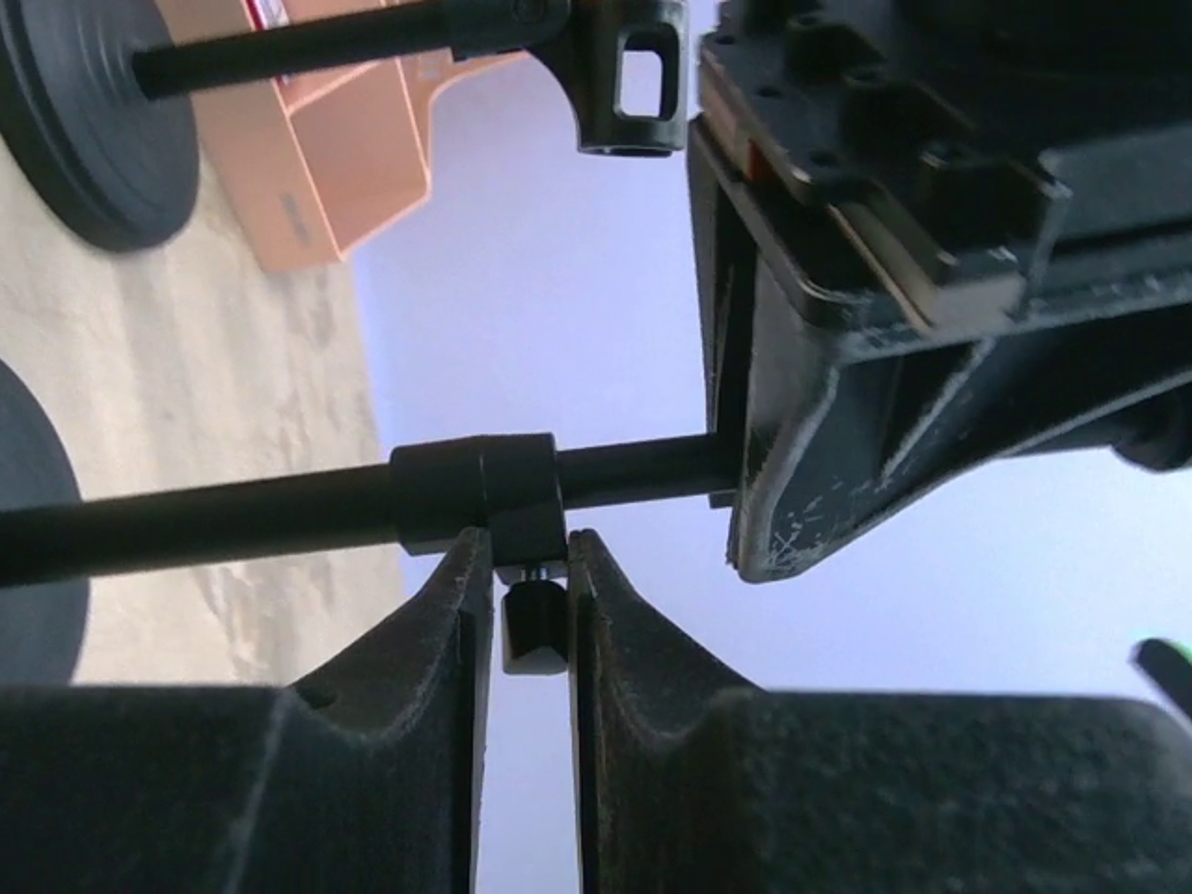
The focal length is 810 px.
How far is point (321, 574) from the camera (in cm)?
40.7
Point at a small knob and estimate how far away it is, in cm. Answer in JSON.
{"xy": [533, 630], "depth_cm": 14.0}
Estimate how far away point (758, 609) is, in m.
0.686
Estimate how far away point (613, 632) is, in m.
0.094
